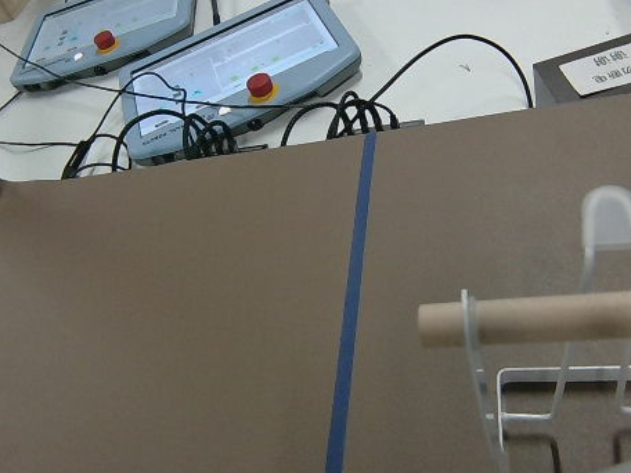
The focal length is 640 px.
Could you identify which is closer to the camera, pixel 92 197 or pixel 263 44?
pixel 92 197

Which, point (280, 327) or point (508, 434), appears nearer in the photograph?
point (508, 434)

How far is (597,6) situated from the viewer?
27.79 inches

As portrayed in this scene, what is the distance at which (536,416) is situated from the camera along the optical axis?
13.13 inches

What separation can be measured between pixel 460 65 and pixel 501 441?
19.35 inches

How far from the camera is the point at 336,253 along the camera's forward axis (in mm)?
455

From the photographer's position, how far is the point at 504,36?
2.364ft

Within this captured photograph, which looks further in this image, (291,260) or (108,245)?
(108,245)

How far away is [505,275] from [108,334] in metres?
0.283

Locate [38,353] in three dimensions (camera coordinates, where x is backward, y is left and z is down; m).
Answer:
(-0.483, 0.205, 0.086)

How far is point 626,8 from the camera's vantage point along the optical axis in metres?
0.688

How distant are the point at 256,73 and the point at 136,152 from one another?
168 mm

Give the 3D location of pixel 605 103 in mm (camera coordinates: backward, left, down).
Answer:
(-467, -216, -99)

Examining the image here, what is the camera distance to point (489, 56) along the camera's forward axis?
2.320 ft

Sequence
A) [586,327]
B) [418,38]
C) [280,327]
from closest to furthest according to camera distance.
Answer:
[586,327] → [280,327] → [418,38]

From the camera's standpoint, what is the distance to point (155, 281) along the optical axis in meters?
0.493

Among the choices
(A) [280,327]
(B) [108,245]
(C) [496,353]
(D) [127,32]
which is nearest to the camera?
(C) [496,353]

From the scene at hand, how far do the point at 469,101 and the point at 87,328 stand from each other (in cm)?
43.6

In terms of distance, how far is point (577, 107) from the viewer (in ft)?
1.550

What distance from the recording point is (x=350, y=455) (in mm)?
359

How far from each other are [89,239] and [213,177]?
117 millimetres

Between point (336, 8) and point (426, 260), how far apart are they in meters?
0.557

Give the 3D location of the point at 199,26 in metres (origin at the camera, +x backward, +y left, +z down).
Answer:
(-0.953, 0.174, -0.315)
